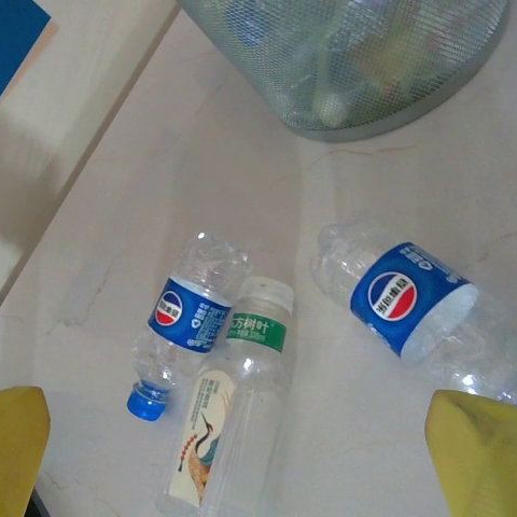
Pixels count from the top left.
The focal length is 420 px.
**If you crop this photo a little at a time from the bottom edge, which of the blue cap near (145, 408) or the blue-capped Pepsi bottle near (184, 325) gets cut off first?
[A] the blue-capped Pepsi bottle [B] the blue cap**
B

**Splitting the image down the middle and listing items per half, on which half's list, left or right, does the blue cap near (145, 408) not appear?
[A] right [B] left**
A

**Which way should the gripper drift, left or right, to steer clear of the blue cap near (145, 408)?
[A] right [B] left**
A

